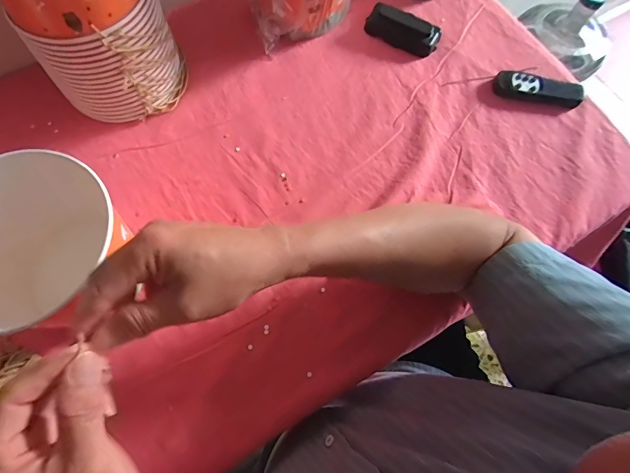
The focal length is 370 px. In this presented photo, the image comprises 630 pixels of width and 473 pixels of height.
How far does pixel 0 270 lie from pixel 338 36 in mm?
540

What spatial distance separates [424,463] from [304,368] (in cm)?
15.9

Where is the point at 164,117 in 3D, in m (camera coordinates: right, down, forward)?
(-0.208, -0.164, 0.496)

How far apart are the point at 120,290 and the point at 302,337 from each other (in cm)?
23.0

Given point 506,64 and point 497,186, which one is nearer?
point 497,186

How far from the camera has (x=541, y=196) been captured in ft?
1.647

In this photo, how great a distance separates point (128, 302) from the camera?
23.6cm

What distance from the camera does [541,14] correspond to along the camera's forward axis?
47.90 inches

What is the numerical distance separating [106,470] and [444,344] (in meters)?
0.527

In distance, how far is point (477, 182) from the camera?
500 millimetres

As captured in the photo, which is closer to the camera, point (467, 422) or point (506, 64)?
point (467, 422)

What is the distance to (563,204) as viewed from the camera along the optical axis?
501 millimetres

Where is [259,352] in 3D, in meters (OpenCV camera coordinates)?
(-0.063, 0.129, 0.410)

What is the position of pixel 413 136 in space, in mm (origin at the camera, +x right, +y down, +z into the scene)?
(130, -134, 514)

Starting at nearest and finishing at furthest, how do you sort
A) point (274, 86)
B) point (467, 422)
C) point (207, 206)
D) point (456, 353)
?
point (467, 422) → point (207, 206) → point (274, 86) → point (456, 353)

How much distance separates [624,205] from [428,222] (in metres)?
0.335

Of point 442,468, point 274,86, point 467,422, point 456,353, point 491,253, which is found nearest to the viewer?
point 442,468

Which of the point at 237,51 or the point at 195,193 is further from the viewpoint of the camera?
the point at 237,51

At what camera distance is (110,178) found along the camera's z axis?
46.3 cm

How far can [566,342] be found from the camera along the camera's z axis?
0.940ft

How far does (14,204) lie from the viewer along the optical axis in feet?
1.304

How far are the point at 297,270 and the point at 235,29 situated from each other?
0.465 metres

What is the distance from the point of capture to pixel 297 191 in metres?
0.476
